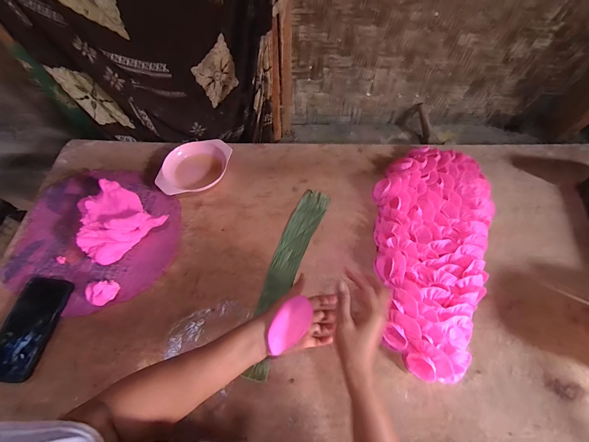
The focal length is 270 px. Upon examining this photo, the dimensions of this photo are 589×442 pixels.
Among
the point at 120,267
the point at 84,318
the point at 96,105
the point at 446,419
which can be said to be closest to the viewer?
the point at 446,419

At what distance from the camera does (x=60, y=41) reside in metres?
0.523

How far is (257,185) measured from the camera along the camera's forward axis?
673 millimetres

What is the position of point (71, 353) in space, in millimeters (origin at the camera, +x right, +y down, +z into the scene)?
(-382, 227, 466)

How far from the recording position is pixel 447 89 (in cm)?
79.6

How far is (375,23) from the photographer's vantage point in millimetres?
644

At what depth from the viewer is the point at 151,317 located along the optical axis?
513 millimetres

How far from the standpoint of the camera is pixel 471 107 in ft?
2.786

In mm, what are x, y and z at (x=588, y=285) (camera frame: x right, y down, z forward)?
(612, 135, 568)

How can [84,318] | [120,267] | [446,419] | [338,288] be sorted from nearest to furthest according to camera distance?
1. [338,288]
2. [446,419]
3. [84,318]
4. [120,267]

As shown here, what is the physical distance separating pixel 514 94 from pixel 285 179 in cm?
73.5

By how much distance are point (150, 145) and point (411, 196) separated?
0.676 metres

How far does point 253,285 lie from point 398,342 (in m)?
0.290

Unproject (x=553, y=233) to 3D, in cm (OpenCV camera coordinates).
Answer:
(57.1, 2.8, 60.0)

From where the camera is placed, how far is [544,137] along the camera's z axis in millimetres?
837

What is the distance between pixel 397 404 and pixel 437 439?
0.240 ft

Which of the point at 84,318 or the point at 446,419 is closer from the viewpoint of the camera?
the point at 446,419

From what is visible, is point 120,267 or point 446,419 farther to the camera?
point 120,267

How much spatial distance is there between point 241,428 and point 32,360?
1.212ft

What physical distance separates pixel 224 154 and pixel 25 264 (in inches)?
18.07

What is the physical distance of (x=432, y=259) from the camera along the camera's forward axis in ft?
1.788

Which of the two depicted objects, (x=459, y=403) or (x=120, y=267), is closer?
(x=459, y=403)

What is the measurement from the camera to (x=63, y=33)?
1.673 feet
